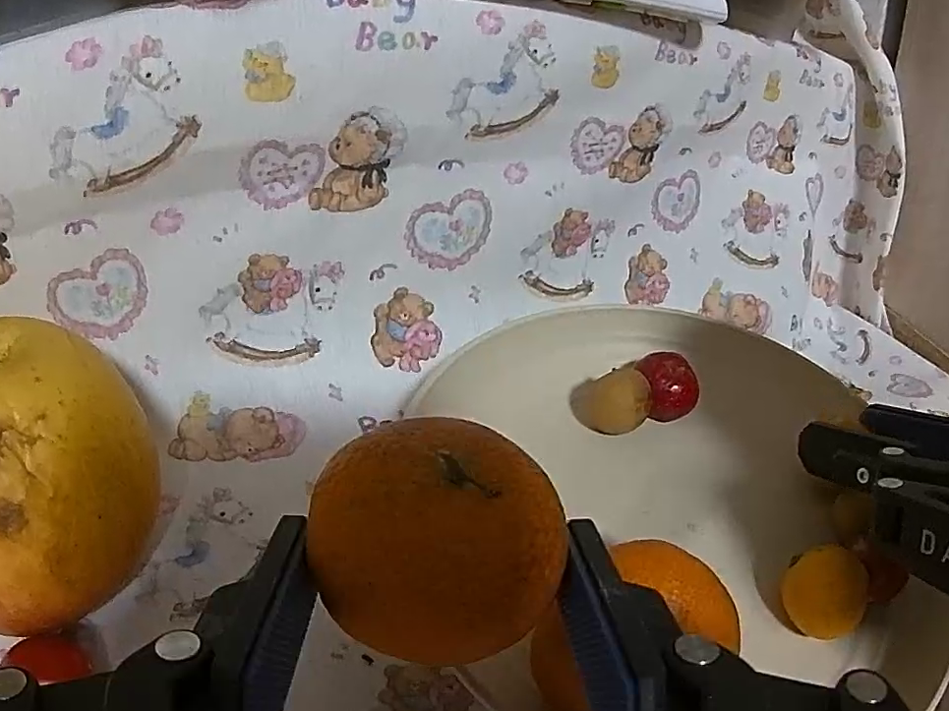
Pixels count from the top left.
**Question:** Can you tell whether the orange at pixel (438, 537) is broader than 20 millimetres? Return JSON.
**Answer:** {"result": true}

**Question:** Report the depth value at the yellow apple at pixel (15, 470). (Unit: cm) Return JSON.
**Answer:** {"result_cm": 11.1}

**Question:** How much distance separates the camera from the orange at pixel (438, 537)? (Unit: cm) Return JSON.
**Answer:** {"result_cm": 9.6}

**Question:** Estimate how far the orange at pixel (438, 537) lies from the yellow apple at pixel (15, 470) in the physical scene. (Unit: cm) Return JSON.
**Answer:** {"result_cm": 9.6}

